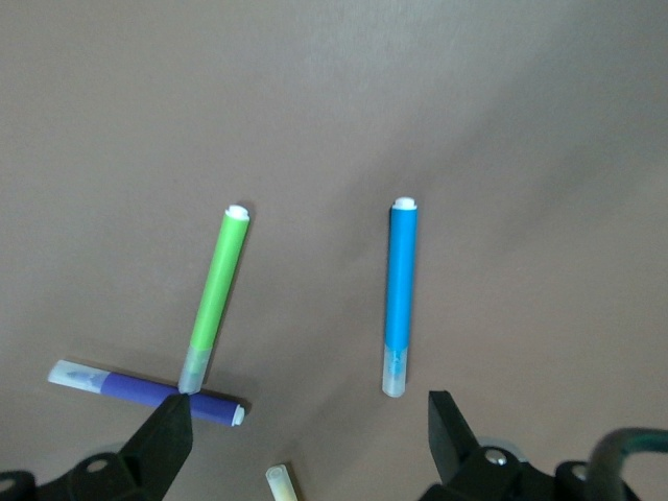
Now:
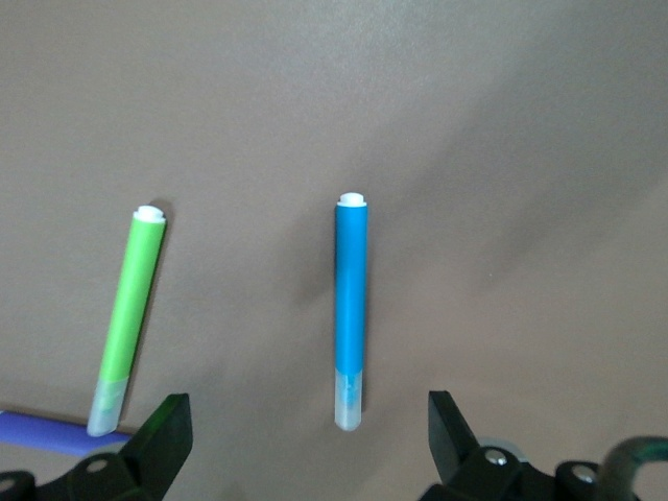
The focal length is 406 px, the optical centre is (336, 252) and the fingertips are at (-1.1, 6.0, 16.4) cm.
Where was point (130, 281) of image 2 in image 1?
[219, 268]
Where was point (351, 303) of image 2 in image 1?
[401, 290]
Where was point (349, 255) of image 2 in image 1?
[401, 250]
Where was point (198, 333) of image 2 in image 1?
[271, 312]
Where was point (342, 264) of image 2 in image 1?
[395, 259]
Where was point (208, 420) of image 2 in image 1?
[274, 386]
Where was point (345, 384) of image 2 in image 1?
[393, 358]
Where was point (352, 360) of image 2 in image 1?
[399, 338]
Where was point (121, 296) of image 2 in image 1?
[210, 281]
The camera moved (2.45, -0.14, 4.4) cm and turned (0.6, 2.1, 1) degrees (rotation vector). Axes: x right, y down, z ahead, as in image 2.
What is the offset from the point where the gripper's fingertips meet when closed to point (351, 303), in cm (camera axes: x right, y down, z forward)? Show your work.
In image 1: (401, 290)
Lens distortion: small
Corrected for the turn = (401, 290) rotated by (-0.6, -2.1, -1) degrees = (387, 293)
Disparity in x = 387 - 351 = 36 px
Pixels from centre = 387 - 336 = 51 px
Depth = (focal length * move right - pixels from centre * move ahead) / disparity = (406 * 2.45 - 51 * 4.4) / 36 = (994.7 - 224.4) / 36 = 770.3 / 36 = 21.4 cm
Right of the camera = (x - centre x) * depth / focal length = (351 - 336) * 21.4 / 406 = 0.8 cm
Down from the camera = (y - centre y) * depth / focal length = (303 - 252) * 21.4 / 406 = 2.7 cm
From the fingertips = (right, down, depth) - fingertips = (0.8, 2.7, 21.4) - (-1.1, 6.0, 16.4) = (1.9, -3.3, 5.0) cm
Between the fingers? no
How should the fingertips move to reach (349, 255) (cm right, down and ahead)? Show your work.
In image 1: (401, 250)
Lens distortion: small
Corrected for the turn = (401, 250) rotated by (-0.6, -2.1, -1) degrees = (386, 253)
Disparity in x = 386 - 349 = 37 px
Pixels from centre = 386 - 336 = 50 px
Depth = (focal length * move right - pixels from centre * move ahead) / disparity = (406 * 2.45 - 50 * 4.4) / 37 = (994.7 - 220) / 37 = 774.7 / 37 = 20.9 cm
Right of the camera = (x - centre x) * depth / focal length = (349 - 336) * 20.9 / 406 = 0.7 cm
Down from the camera = (y - centre y) * depth / focal length = (255 - 252) * 20.9 / 406 = 0.2 cm
From the fingertips = (right, down, depth) - fingertips = (0.7, 0.2, 20.9) - (-1.1, 6.0, 16.4) = (1.8, -5.8, 4.5) cm
Between the fingers? no
